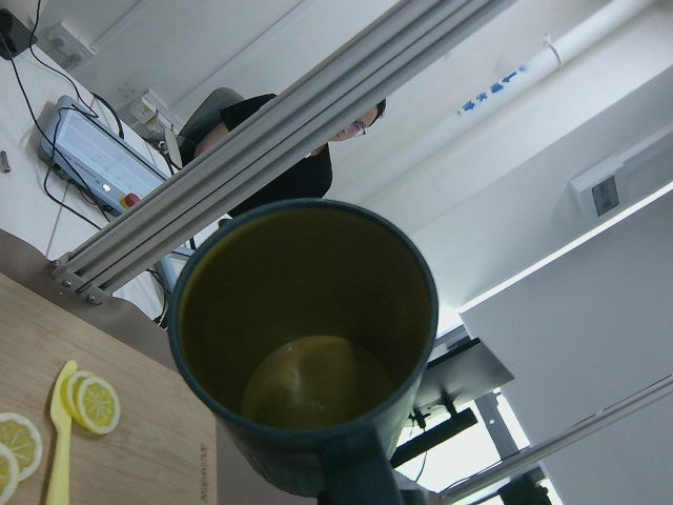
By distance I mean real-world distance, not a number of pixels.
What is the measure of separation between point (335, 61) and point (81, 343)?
15.57 inches

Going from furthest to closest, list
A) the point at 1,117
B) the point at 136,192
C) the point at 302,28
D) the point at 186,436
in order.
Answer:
1. the point at 302,28
2. the point at 136,192
3. the point at 1,117
4. the point at 186,436

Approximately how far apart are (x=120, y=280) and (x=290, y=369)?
0.449 metres

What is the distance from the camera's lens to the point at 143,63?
2.252 metres

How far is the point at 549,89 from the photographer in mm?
2367

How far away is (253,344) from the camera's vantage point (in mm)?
184

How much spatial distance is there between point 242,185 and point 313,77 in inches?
5.35

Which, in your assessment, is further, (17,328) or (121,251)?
(121,251)

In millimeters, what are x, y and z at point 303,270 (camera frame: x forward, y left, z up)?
(172, 12, -5)

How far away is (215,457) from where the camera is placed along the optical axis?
61.7 centimetres

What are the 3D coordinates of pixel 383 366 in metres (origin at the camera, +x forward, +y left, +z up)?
(0.186, -0.018, -0.042)

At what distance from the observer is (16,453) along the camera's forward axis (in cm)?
39.4

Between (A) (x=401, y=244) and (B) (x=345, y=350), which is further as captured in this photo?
(B) (x=345, y=350)

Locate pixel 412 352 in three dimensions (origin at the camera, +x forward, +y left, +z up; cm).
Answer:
(15.6, -2.4, -3.1)

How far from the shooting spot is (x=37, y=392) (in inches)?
17.53

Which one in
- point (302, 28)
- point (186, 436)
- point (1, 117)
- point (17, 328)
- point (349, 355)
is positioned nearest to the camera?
point (349, 355)

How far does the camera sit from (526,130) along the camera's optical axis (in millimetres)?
2351

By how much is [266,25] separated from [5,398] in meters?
2.199

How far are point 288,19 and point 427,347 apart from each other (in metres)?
2.420

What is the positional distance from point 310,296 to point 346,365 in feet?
0.105

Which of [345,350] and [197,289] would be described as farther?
[345,350]

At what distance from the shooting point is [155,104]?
2377 mm

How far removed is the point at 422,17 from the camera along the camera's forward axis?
0.459 m
